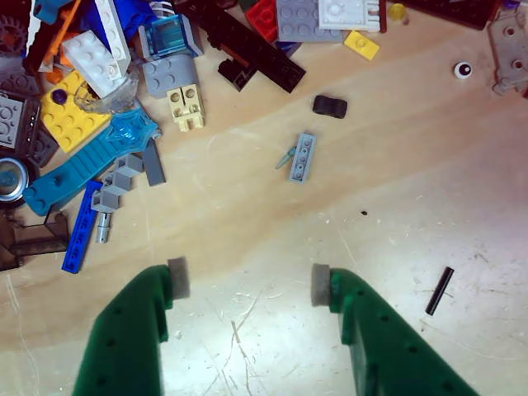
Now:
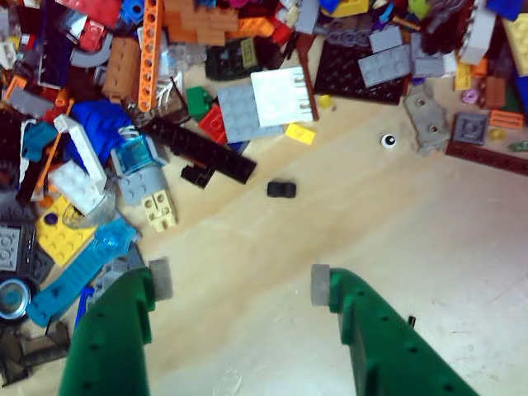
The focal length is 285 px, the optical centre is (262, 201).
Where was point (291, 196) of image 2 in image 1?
[340, 116]
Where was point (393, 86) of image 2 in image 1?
[481, 6]
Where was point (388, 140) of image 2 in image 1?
[463, 69]
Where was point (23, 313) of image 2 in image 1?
[19, 196]
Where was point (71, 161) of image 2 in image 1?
[90, 31]
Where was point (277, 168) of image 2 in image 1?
[328, 81]
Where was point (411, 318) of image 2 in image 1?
[448, 269]
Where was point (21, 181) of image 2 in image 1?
[29, 46]
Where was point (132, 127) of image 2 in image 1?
[166, 3]
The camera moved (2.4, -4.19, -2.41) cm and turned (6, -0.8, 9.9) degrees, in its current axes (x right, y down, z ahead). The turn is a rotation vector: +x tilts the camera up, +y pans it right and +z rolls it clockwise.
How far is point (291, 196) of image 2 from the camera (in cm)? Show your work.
Same point in image 1: (340, 116)
Lens distortion: small
Without the rotation = (340, 116) rotated by (-6, 0.8, -9.9) degrees = (329, 135)
Disparity in y = 135 - 196 = -61 px
Pixels from centre = 135 - 201 = -66 px
Depth = (focal length * move down - pixels from centre * move ahead) / disparity = (285 * (-4.19) - (-66) * (-2.41)) / (-61) = (-1194.15 - 159.06) / (-61) = -1353.21 / (-61) = 22.2 cm
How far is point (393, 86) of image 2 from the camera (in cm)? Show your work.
Same point in image 1: (481, 6)
Lens distortion: too large to triangulate
Estimated depth ~ 21.1 cm
